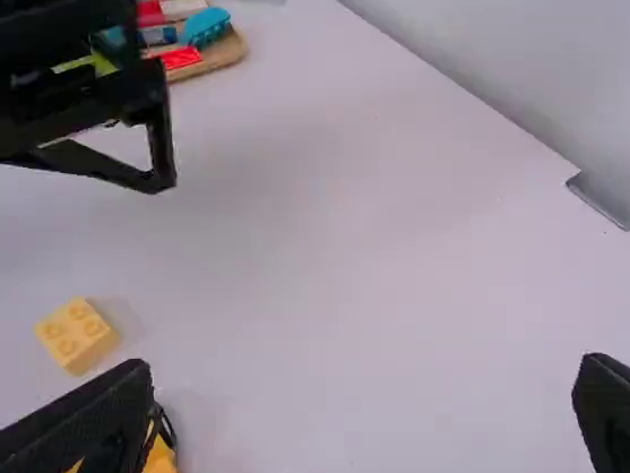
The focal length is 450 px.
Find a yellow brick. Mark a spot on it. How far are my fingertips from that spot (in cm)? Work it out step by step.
Where the fingertips would meet: pixel (366, 381), depth ~ 9.5 cm
Yellow brick: pixel (78, 334), depth ~ 26.4 cm
Forward = object depth - fingertip depth = 26.4 - 9.5 = 16.9 cm
Right of the fingertips ~ -17.2 cm
Down from the fingertips ~ 3.5 cm
Distance = sqrt(forward**2 + right**2 + down**2) = sqrt(16.9**2 + (-17.2)**2 + 3.5**2) = 24.4 cm
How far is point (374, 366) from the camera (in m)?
0.281
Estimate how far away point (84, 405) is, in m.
0.073
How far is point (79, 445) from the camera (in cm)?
7.2
